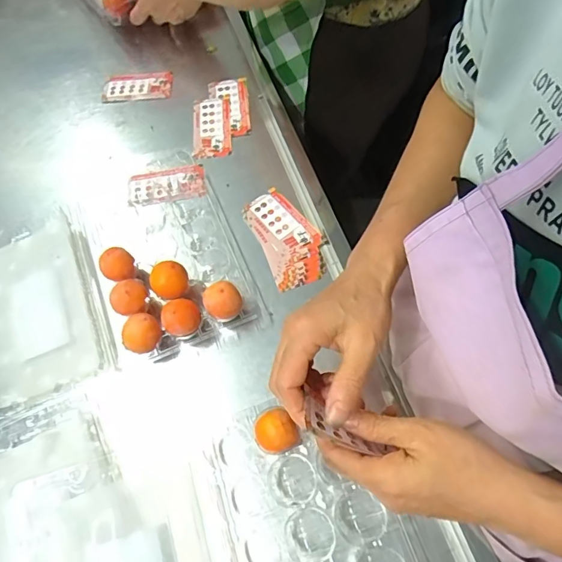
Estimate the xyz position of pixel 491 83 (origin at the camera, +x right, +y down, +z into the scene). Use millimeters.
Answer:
(125, -117, 262)

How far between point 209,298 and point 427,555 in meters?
0.306

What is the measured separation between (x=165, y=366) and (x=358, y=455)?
11.22 inches

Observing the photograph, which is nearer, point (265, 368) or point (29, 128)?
point (265, 368)

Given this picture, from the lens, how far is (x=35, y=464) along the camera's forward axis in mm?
434

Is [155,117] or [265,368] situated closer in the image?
[265,368]

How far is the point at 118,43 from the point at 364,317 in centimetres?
64.8

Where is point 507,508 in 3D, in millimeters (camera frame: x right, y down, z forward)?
(130, 131, 253)

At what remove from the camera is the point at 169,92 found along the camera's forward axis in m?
0.630

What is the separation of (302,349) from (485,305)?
0.120 meters

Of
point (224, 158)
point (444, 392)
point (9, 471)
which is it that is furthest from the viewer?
point (224, 158)

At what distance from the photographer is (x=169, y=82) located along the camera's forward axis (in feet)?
2.081

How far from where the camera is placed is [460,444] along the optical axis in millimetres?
266

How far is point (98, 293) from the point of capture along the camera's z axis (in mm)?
494

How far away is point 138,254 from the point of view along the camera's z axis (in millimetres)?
521

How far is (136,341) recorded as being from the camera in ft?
1.445

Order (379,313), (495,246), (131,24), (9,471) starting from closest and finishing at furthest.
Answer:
1. (495,246)
2. (379,313)
3. (9,471)
4. (131,24)

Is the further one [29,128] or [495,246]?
[29,128]

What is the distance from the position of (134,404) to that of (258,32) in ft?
1.677

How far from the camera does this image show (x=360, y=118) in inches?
27.57

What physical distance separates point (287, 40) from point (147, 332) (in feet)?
1.340

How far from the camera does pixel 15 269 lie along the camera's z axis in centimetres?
51.7

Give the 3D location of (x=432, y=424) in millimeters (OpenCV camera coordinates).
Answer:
(95, 90, 276)
